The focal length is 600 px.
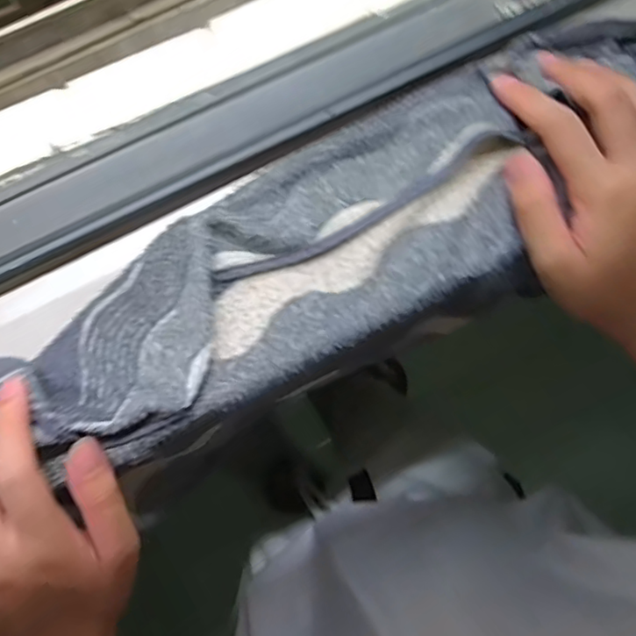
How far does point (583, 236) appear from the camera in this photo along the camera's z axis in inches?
12.97

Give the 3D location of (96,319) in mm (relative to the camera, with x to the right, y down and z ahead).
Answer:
(-118, 0, 313)

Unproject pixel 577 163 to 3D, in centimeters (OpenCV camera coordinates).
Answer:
(13.7, -8.3, 32.7)

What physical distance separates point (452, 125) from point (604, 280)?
117 mm

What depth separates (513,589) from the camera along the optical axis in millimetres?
375

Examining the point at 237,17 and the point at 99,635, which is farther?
the point at 237,17

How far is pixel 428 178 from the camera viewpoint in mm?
335

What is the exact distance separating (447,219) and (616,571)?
229mm

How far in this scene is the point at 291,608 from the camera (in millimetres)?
500

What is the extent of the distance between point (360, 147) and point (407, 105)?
3.9cm

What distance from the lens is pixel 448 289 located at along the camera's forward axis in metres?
0.34

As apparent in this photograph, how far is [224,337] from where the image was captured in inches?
12.69

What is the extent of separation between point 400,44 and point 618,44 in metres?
0.12

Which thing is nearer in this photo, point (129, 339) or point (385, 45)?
point (129, 339)

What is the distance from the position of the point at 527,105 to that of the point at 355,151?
97mm

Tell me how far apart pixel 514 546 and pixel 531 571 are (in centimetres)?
5.1

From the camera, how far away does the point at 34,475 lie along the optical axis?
278mm

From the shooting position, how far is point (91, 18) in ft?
4.53

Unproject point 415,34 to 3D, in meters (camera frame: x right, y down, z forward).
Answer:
(0.059, -0.175, 0.366)

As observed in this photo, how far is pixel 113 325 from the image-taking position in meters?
0.32
